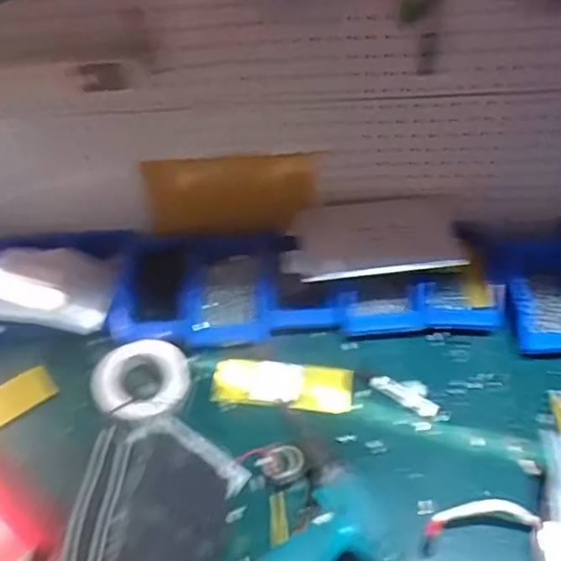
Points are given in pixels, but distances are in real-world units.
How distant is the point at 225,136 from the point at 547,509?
2.152 feet

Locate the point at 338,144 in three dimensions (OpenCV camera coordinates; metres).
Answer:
(0.088, -0.206, 0.858)

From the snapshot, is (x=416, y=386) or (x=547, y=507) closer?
(x=547, y=507)

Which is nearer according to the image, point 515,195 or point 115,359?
point 115,359

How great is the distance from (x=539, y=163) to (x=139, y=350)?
0.694 metres

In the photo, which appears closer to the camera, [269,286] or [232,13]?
[232,13]

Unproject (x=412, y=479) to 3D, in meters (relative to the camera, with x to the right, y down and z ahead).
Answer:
(0.173, 0.260, 0.745)

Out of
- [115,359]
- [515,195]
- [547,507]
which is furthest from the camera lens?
[515,195]

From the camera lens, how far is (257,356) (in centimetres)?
88.3

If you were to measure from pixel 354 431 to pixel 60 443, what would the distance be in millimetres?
415

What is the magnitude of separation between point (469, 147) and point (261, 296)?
39.4 centimetres

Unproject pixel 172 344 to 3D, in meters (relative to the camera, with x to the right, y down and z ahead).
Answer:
(-0.164, 0.098, 0.865)

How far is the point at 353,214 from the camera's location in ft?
3.137

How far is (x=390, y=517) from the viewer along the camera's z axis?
0.688 meters

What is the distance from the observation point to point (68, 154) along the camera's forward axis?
0.903 m

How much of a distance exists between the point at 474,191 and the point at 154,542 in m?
0.714

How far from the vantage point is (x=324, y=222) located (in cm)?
97.2

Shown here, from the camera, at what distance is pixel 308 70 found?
765 mm

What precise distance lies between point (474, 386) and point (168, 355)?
455 mm

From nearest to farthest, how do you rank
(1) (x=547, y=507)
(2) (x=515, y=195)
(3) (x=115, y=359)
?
(1) (x=547, y=507), (3) (x=115, y=359), (2) (x=515, y=195)

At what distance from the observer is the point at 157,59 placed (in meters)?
0.733

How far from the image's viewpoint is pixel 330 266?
33.43 inches

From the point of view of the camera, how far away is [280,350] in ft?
2.889
